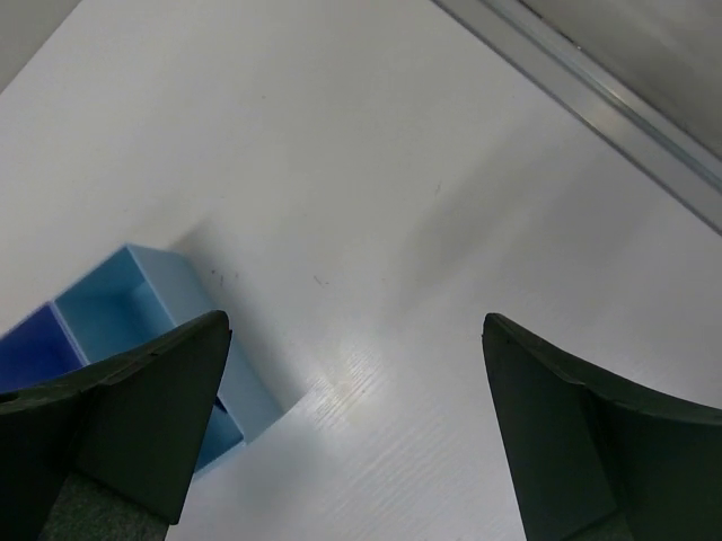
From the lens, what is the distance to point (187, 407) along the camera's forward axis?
0.390ft

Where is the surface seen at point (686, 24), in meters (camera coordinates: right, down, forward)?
(0.210, -0.162, 0.292)

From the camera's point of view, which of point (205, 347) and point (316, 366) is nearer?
point (205, 347)

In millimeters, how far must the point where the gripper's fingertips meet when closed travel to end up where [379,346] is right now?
208

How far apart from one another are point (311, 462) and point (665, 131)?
1.243 ft

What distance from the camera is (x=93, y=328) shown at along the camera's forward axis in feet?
1.095

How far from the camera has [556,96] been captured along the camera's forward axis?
1.142 feet

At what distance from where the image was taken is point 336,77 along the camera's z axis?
1.229 ft

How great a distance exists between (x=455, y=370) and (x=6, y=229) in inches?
16.91

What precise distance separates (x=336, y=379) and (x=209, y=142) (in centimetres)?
23.2

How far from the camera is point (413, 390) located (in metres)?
0.346

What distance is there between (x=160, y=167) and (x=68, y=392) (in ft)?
1.171

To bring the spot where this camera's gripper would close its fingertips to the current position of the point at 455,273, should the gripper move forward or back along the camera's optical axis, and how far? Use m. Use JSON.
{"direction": "forward", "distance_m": 0.199}

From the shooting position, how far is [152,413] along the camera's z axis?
100 mm

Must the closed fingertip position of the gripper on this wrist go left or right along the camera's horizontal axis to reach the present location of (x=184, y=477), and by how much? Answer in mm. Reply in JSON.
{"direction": "left", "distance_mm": 44}

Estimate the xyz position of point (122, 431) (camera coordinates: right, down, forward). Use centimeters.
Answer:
(-5.0, 3.3, 8.8)

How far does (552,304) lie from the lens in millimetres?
336

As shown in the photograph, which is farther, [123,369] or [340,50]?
[340,50]

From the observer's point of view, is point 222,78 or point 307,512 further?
point 222,78

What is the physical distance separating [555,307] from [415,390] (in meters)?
0.125

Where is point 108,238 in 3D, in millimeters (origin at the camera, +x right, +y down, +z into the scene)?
(-236, -26, 395)

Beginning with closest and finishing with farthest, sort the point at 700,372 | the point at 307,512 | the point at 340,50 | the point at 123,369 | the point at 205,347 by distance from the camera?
the point at 123,369, the point at 205,347, the point at 700,372, the point at 307,512, the point at 340,50

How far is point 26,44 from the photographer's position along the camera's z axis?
0.410 meters

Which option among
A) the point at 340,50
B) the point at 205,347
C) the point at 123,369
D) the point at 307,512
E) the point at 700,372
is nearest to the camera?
the point at 123,369

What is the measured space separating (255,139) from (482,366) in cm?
26.7

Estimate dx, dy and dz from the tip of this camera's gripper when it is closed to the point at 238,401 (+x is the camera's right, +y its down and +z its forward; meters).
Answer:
(-0.088, 0.076, 0.162)

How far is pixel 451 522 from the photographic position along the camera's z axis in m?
0.335
